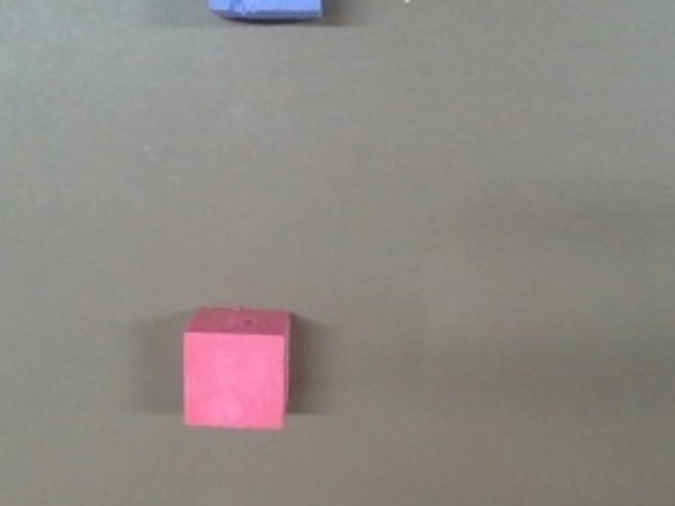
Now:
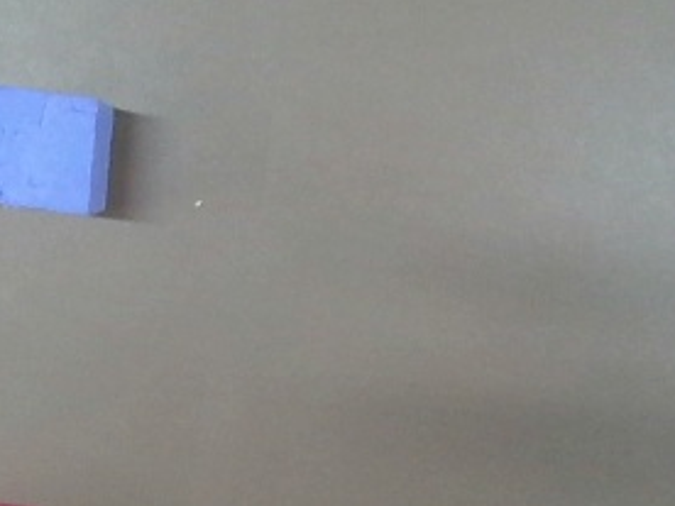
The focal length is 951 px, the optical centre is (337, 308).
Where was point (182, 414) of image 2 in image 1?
[412, 206]
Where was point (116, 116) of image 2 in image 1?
out of view
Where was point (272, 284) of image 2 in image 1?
[485, 70]
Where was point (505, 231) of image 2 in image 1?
out of view
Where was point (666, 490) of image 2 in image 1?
out of view
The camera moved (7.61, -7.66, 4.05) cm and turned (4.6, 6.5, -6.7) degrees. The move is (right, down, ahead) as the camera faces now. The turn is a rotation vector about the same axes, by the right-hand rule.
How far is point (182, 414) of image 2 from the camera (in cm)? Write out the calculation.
In image 1: (412, 206)
Lens distortion: small
With the camera's turn undone = (412, 206) rotated by (-4.6, -6.5, 6.7) degrees = (311, 286)
Shift in x = 311 − 182 = 129 px
Pixels from centre = 311 − 337 = -26 px
Depth = (focal length × move right − pixels from centre × move ahead) ÷ shift = (951 × 7.61 − (-26) × 4.05) ÷ 129 = (7237.11 − (-105.3)) ÷ 129 = 7342.41 ÷ 129 = 56.9 cm
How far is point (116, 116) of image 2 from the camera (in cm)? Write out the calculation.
In image 1: out of view, so can't triangulate
Depth by eye ≈ 53.4 cm
